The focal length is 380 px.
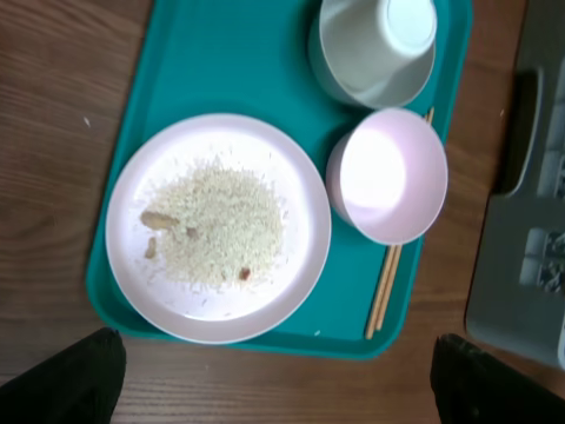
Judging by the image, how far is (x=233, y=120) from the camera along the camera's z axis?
30.4 cm

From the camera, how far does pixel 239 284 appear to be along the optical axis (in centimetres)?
33.0

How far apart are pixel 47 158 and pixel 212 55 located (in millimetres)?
150

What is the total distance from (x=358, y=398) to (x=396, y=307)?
10.4cm

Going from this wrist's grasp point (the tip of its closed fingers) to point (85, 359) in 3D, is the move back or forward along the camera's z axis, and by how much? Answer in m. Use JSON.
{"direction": "back", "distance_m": 0.019}

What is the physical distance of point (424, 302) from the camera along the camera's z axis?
1.395 feet

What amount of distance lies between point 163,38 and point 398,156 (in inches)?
9.50

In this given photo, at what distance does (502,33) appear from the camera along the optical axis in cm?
44.7

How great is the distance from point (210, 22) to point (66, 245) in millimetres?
210

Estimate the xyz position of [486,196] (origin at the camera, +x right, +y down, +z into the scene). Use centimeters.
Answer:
(24.3, -1.9, 45.3)

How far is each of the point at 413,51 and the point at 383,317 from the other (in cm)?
25.4

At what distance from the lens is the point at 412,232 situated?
0.351 metres

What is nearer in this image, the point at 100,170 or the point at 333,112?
the point at 100,170

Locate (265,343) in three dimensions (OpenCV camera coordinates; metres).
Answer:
(-0.015, 0.117, 0.341)

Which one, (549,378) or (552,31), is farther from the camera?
(549,378)

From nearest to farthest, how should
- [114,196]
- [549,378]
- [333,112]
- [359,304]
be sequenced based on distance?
[114,196] → [333,112] → [359,304] → [549,378]

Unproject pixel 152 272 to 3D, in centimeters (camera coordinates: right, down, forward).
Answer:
(-10.2, 4.8, 30.0)

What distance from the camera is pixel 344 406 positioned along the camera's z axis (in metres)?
0.392

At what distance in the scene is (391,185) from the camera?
1.281 feet

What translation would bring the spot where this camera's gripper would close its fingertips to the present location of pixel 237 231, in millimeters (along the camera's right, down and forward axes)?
(-37, -18, 228)

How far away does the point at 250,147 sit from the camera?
31.8 cm

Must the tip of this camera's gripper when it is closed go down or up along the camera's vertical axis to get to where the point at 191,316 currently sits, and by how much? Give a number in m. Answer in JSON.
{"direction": "down", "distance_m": 0.052}

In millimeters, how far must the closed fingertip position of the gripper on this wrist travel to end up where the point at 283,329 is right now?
272

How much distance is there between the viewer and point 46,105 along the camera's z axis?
27.4 centimetres

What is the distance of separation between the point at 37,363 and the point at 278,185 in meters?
0.231

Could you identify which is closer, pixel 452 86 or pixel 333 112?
pixel 333 112

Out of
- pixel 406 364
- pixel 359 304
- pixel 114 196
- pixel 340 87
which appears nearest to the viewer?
pixel 114 196
